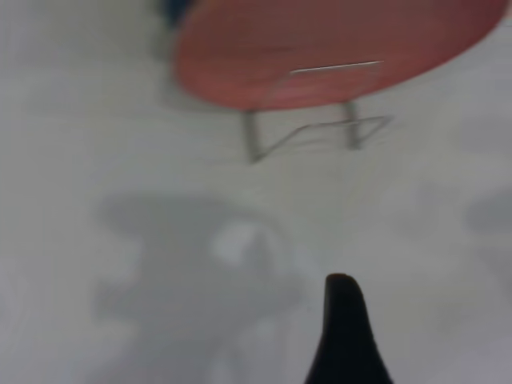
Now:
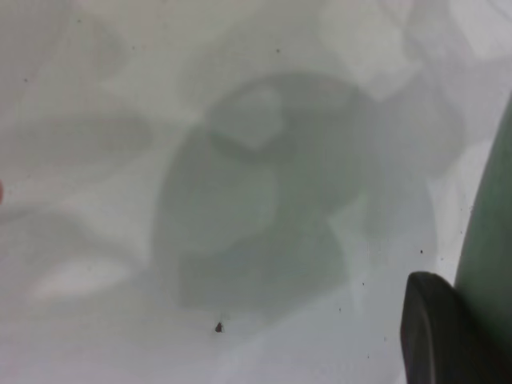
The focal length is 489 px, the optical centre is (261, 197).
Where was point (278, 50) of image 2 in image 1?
out of view
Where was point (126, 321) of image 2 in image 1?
[457, 151]
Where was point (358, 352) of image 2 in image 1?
out of view
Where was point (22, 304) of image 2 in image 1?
[412, 132]
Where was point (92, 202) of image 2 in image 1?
[447, 87]
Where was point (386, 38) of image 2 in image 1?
out of view
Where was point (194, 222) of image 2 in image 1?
[498, 105]
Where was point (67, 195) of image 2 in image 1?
[436, 82]
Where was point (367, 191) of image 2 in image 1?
out of view
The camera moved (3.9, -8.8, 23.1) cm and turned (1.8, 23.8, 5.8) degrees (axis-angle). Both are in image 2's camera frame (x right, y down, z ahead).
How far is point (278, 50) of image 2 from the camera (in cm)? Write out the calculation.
Match in image 1: out of view, so can't triangulate
Depth by eye ≈ 27.6 cm
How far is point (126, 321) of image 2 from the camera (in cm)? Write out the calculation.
Match in image 1: (457, 151)
Lens distortion: small
Corrected for the turn = (457, 151) rotated by (-1.8, -23.8, -5.8) degrees = (240, 161)
Disparity in y = 161 - 321 = -160 px
Pixels from centre = 161 - 197 = -36 px
Depth = (focal length · move down - pixels from centre · move ahead) / disparity = (489 · (-8.8) - (-36) · 23.1) / (-160) = (-4303.2 - (-831.6)) / (-160) = -3471.6 / (-160) = 21.7 cm
